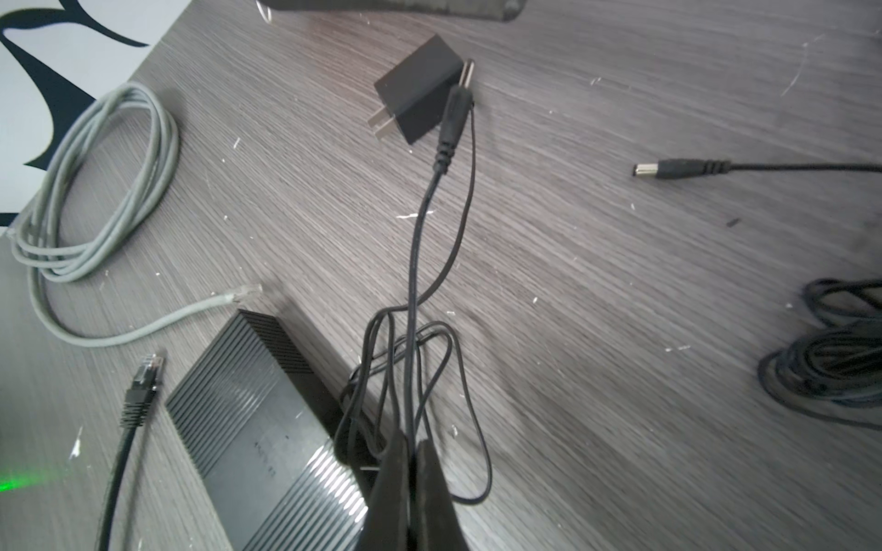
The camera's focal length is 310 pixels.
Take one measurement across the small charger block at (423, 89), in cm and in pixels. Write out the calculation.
True size ≈ 7.4 cm
Edges: (373, 129), (462, 59)
Apparent size = √((462 − 373)² + (129 − 59)²) = 113 px
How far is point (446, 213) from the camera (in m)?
0.18
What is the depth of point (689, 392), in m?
0.12
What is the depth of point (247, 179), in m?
0.25
